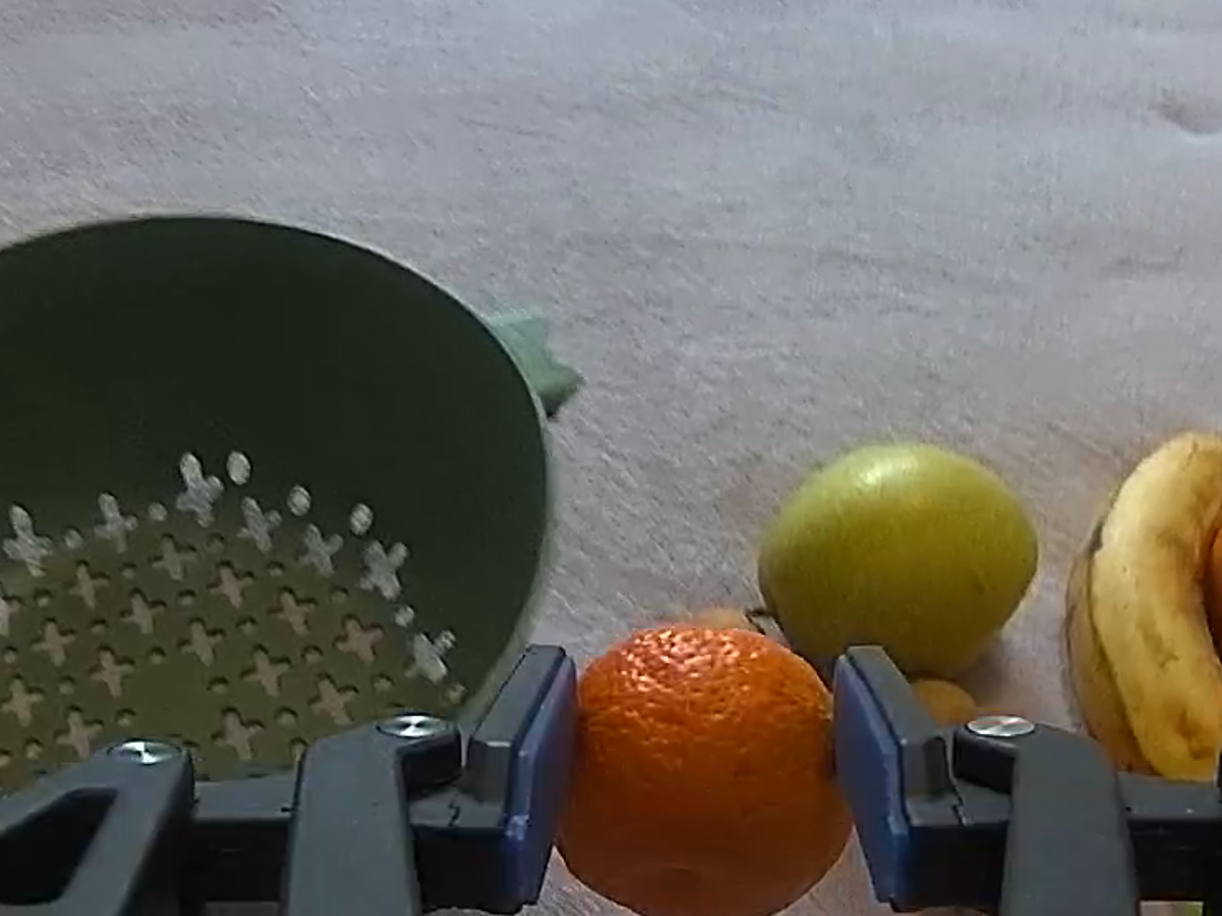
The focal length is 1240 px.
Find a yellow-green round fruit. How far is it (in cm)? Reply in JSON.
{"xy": [908, 551], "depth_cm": 29.6}
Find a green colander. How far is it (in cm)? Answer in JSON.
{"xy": [210, 483], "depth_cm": 33.6}
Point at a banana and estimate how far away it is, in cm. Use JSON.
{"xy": [1146, 678], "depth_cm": 29.6}
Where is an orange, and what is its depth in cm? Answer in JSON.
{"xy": [706, 812], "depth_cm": 14.0}
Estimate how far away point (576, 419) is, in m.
0.383
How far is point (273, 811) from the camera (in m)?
0.093
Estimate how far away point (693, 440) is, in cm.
38.1
